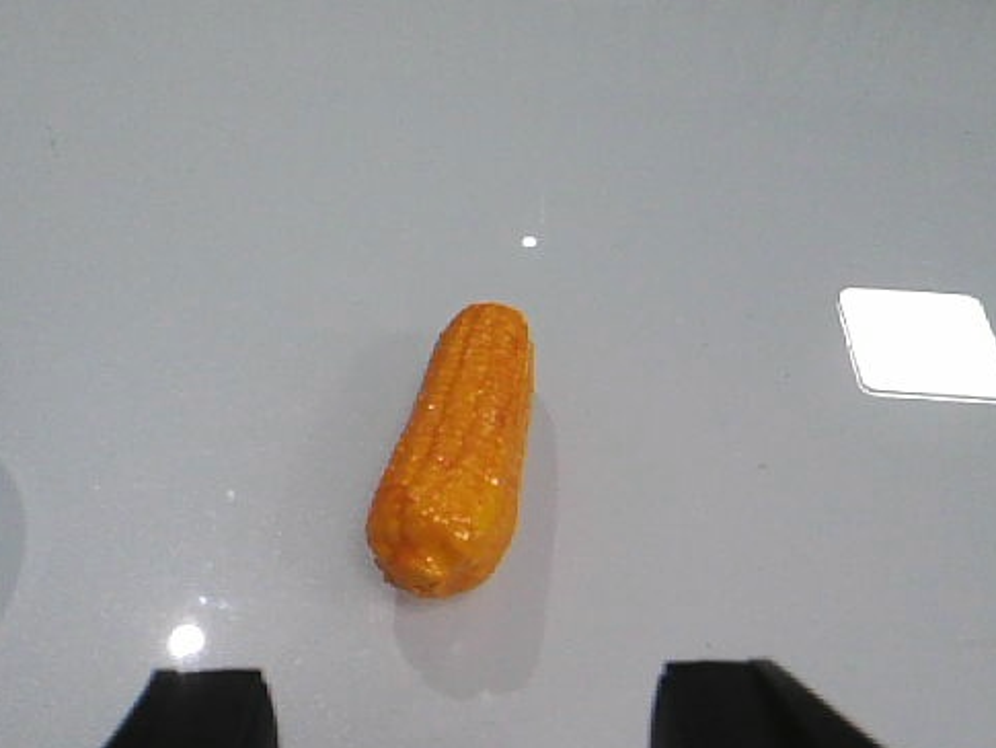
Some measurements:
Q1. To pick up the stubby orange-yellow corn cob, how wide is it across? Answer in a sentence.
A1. A grasp on the stubby orange-yellow corn cob requires a jaw opening of about 4.3 cm.

